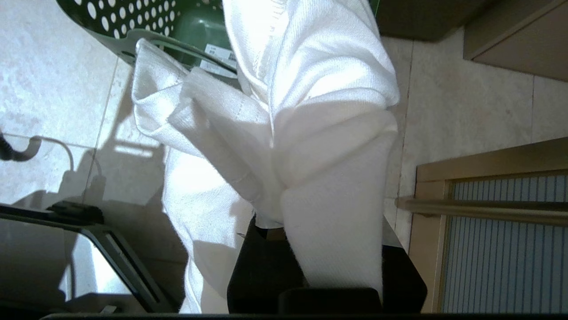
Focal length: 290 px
Question: please estimate depth for the wooden-framed panel at (488, 209)
a. 0.15m
b. 0.23m
c. 0.56m
d. 0.36m
Answer: d

Question: how far is the point at (177, 276) from the wooden-framed panel at (488, 209) in real life
a. 0.33m
b. 0.90m
c. 0.54m
Answer: c

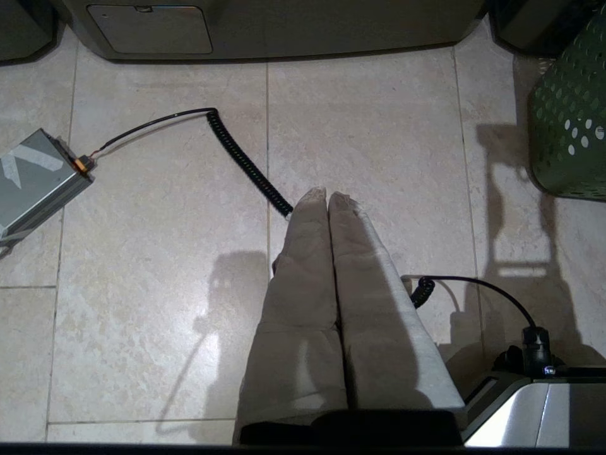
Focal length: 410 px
Question: please estimate depth for the point at (234, 200)
a. 0.67m
b. 1.76m
c. 1.09m
Answer: a

Question: how far is the point at (526, 59) from the point at (112, 297) in real life
a. 1.49m
b. 0.81m
c. 2.75m
Answer: b

